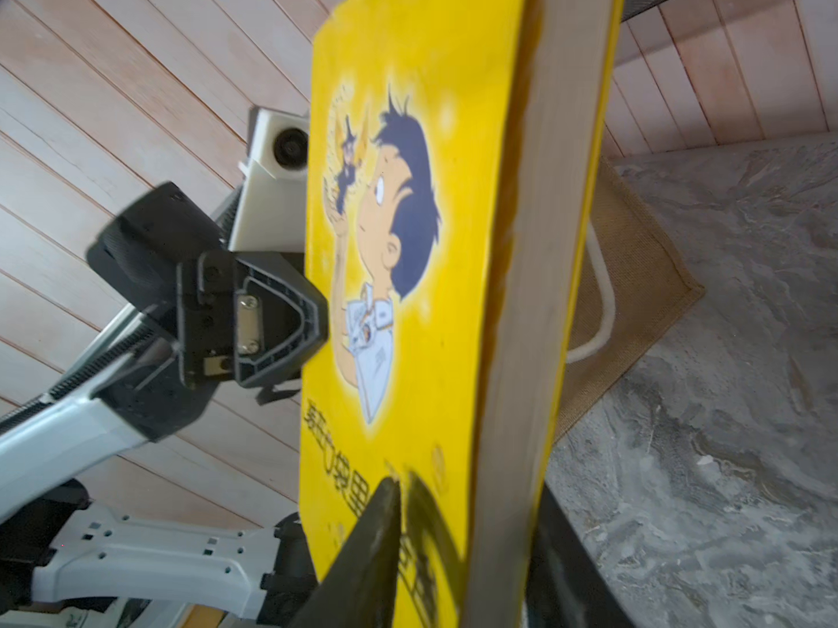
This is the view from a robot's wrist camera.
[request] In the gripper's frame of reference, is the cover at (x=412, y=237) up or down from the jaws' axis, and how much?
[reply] In gripper coordinates, the vertical correction needed to align with the cover at (x=412, y=237) is 5.2 centimeters up.
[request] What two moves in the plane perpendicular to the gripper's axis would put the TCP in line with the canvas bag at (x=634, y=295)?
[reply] It's 18.4 centimeters right and 11.8 centimeters down in the gripper's frame.
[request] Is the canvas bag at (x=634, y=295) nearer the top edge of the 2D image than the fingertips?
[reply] Yes.
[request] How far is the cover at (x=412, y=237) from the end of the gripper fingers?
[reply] Estimated at 6.2 centimeters.
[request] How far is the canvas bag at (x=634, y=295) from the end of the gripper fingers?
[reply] Estimated at 38.0 centimeters.
